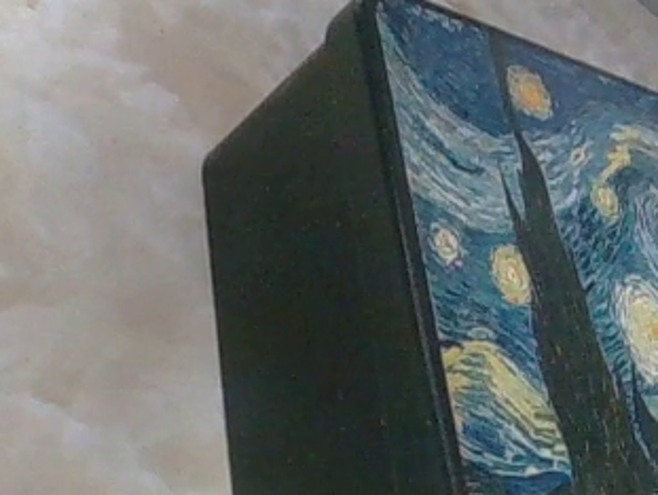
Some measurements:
depth to point 326,381 (inches): 8.0
foreground pick, point 489,269 vs point 449,405: point 449,405
deeper object, point 375,221 vs point 163,436: point 163,436
distance from point 326,381 to point 163,436 (inches): 2.2
